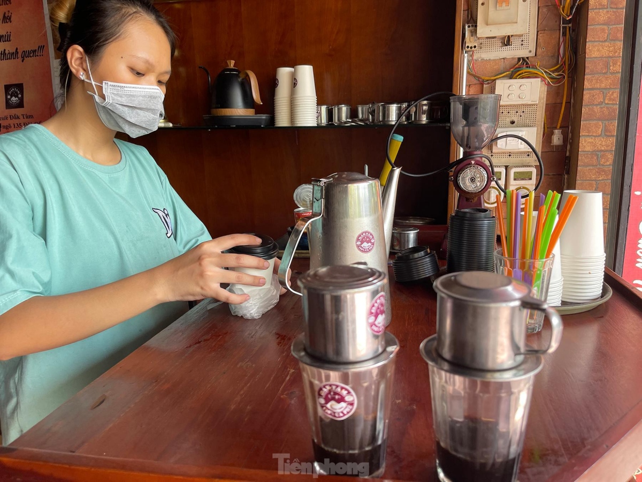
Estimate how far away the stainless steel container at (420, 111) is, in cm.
229.3
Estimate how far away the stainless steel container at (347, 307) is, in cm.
45.2
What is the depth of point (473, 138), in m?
1.37
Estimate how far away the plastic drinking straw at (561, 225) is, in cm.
81.7
